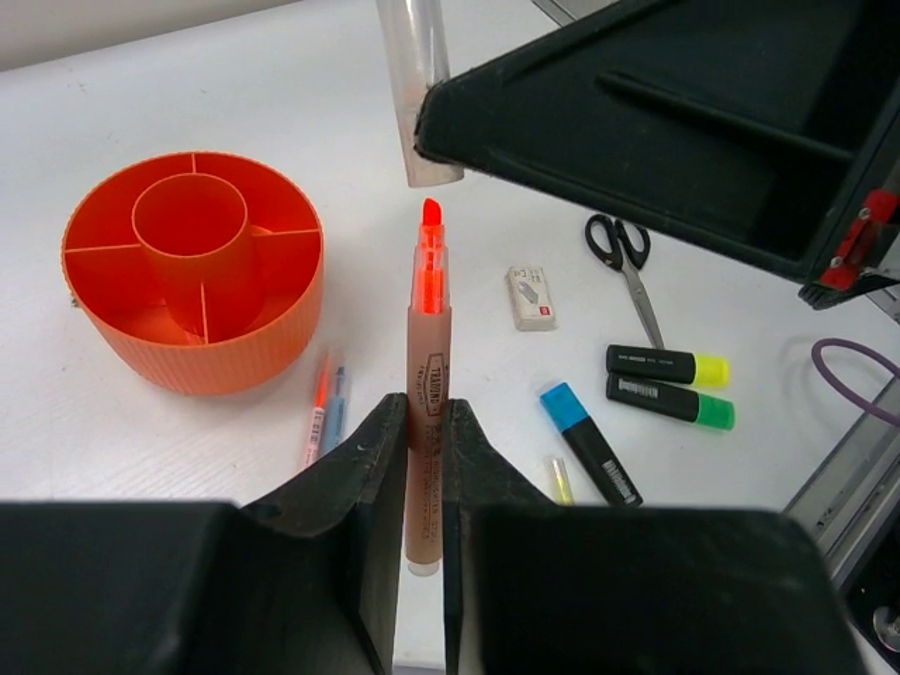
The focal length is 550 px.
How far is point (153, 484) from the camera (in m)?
0.349
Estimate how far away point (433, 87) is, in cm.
10.3
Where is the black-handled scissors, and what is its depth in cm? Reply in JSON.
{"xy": [623, 259], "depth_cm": 51.3}
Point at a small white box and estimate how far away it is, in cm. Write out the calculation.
Position in the image: (529, 294)
Opposite edges: (525, 267), (537, 330)
Size in pixels = sqrt((537 - 525)^2 + (330 - 267)^2) = 64 px
Actual size: about 5.7 cm
Depth = focal length * actual size / size in pixels = 550 * 5.7 / 64 = 49.0 cm
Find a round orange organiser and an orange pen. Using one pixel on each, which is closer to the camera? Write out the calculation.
Round orange organiser: at (242, 228), depth: about 31.2 cm
Orange pen: at (429, 305), depth: about 13.0 cm
Comparison: 13.0 < 31.2
Closer to the camera: orange pen
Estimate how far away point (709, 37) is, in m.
0.100
